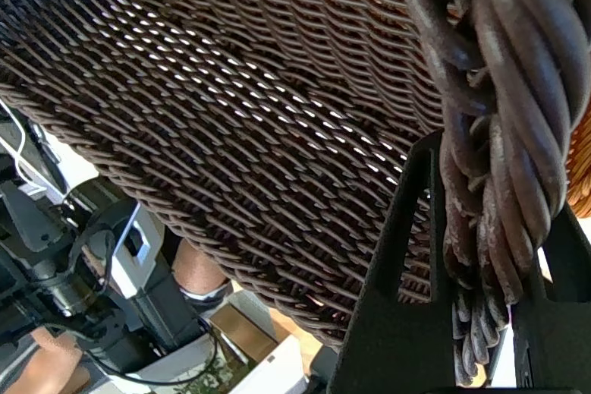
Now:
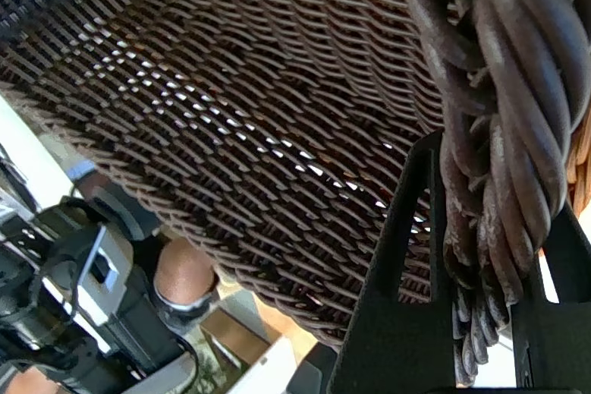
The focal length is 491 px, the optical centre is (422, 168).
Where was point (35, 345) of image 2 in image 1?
[68, 312]
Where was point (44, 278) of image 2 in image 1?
[82, 246]
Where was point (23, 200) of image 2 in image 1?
[54, 180]
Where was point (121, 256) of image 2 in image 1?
[154, 232]
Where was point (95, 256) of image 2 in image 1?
[130, 228]
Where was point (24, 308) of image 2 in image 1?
[62, 274]
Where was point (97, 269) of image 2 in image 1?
[131, 242]
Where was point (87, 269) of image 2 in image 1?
[122, 240]
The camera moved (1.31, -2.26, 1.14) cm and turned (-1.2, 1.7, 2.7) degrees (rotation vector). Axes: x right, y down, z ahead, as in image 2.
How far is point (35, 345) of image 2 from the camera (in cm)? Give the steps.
In image 1: (68, 312)
Lens distortion: small
Corrected for the turn = (68, 312) rotated by (1.2, -1.7, -2.7) degrees = (55, 321)
Disparity in y = 321 - 345 = -24 px
Pixels from centre = 321 - 168 = 153 px
Depth = (focal length * move down - pixels from centre * move ahead) / disparity = (491 * (-2.26) - 153 * 1.14) / (-24) = (-1109.66 - 174.42) / (-24) = -1284.08 / (-24) = 53.5 cm
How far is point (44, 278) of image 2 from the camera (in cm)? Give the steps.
In image 1: (82, 246)
Lens distortion: small
Corrected for the turn = (82, 246) rotated by (1.2, -1.7, -2.7) degrees = (65, 254)
Disparity in y = 254 - 278 = -24 px
Pixels from centre = 254 - 168 = 86 px
Depth = (focal length * move down - pixels from centre * move ahead) / disparity = (491 * (-2.26) - 86 * 1.14) / (-24) = (-1109.66 - 98.04) / (-24) = -1207.7 / (-24) = 50.3 cm
